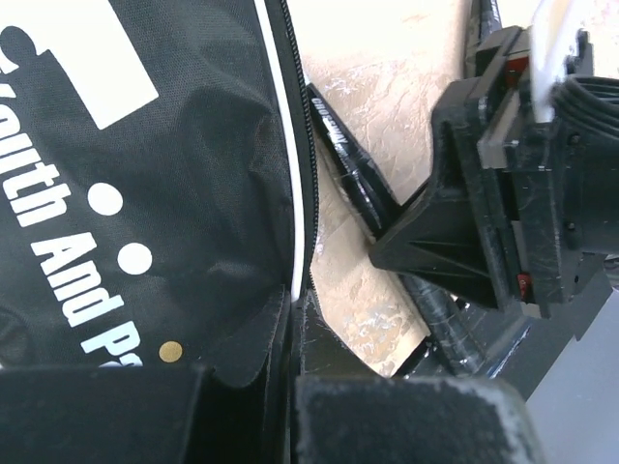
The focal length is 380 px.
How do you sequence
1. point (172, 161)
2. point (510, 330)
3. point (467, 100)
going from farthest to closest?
point (510, 330)
point (172, 161)
point (467, 100)

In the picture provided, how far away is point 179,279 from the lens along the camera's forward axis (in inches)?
5.61

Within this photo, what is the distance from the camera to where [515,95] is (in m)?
0.12

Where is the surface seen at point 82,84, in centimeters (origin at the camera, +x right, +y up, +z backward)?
(-7.9, 5.1, -12.6)

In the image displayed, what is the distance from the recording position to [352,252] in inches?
9.16

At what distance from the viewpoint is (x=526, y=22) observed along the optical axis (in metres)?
0.28

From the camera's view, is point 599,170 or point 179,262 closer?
point 599,170

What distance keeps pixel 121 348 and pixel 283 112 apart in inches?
4.04

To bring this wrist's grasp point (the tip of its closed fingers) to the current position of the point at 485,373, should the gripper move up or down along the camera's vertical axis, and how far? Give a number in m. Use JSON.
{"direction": "down", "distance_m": 0.081}

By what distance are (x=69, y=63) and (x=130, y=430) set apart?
138mm

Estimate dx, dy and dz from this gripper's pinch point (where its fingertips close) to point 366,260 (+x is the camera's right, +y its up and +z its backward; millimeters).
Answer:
(40, 8, -89)

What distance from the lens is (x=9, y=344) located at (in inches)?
4.79

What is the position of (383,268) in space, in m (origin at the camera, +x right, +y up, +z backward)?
(0.040, -0.019, -0.221)

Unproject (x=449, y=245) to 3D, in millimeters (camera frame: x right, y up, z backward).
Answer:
(62, -5, -176)

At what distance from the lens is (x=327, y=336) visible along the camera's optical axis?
3.76 inches

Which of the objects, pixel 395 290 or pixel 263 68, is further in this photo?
pixel 395 290

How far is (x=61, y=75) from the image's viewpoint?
125 millimetres

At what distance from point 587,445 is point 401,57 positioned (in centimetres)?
39.1

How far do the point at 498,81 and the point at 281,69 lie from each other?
70 millimetres

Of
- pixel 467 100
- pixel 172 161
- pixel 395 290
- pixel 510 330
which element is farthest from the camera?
pixel 510 330

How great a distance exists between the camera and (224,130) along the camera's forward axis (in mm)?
139

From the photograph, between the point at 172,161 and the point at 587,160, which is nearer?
the point at 587,160

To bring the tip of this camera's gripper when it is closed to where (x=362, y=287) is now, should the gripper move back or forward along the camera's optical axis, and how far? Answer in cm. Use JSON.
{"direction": "forward", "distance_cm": 8.9}

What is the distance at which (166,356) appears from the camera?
14.4 centimetres

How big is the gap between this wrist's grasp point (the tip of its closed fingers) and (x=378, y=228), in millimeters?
88

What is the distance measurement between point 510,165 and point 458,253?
7.3 cm

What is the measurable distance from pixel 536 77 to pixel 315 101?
11.7 cm
